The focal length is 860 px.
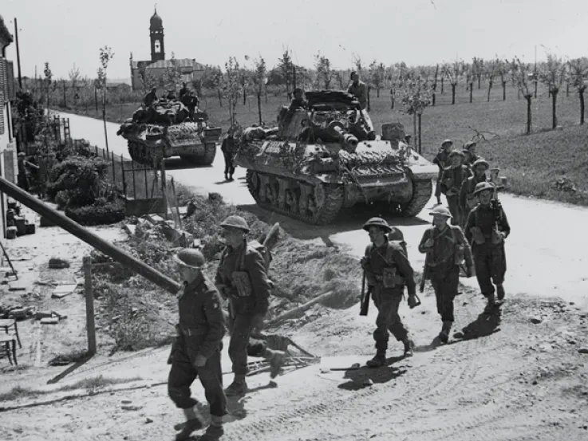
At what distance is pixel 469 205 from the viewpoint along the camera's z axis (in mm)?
13312

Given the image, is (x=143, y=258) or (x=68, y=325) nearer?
(x=68, y=325)

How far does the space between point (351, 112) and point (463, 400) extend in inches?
487

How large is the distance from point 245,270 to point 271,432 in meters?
1.63

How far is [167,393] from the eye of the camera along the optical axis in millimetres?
7730

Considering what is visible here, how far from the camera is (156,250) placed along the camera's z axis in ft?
54.1

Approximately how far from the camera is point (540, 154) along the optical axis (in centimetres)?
2833

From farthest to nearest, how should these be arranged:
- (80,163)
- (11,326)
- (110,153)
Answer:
(110,153)
(80,163)
(11,326)

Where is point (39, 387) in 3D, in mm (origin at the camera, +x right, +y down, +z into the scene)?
(-2639, 1738, 8969)

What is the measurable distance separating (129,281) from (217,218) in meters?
4.67

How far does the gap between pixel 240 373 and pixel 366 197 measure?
9.17m

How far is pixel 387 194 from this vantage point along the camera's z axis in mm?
17250

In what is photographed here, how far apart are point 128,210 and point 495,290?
12.1 meters

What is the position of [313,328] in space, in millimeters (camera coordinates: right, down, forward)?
(250, 1415, 11281)

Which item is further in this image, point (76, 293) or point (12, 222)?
point (12, 222)

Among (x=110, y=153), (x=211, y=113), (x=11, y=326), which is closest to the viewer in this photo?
(x=11, y=326)

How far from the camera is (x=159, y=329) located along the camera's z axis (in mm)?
12383

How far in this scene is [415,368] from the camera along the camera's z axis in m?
8.51

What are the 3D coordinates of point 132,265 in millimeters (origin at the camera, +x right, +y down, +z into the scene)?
(-1969, 543, 10516)

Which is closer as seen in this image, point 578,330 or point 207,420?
point 207,420

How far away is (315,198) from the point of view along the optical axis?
56.9 ft

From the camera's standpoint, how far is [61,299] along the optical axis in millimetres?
14109

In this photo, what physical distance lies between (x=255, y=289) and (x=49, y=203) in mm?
16872
